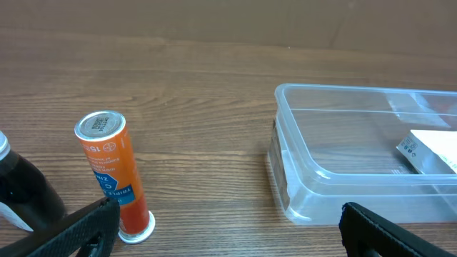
sideways offset of the dark bottle at pixel <32, 208> from fingertips (inches; count right as positive) ... -6.0
end effector advance needed to reach the dark bottle at pixel <32, 208> (inches) ... 2.4
